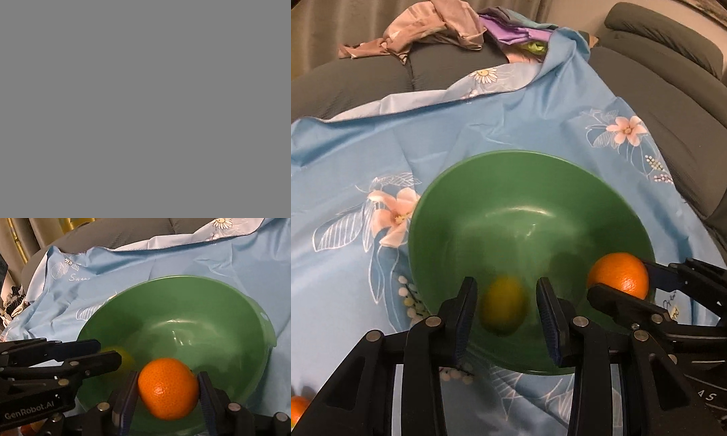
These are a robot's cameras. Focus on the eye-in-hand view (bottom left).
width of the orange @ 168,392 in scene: 0.04 meters
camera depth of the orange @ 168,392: 0.09 meters
